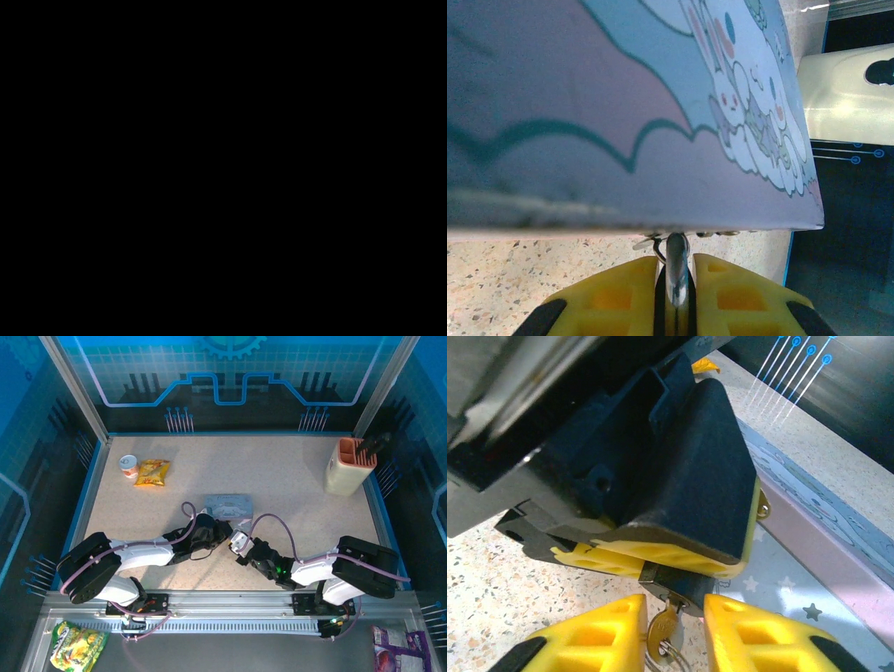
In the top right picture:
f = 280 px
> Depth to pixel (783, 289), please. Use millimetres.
67
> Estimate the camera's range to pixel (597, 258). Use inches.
6.5
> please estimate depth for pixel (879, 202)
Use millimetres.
553
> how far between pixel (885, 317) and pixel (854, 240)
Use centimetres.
14.2
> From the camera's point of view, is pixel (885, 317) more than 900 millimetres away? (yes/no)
No
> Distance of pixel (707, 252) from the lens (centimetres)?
27.9
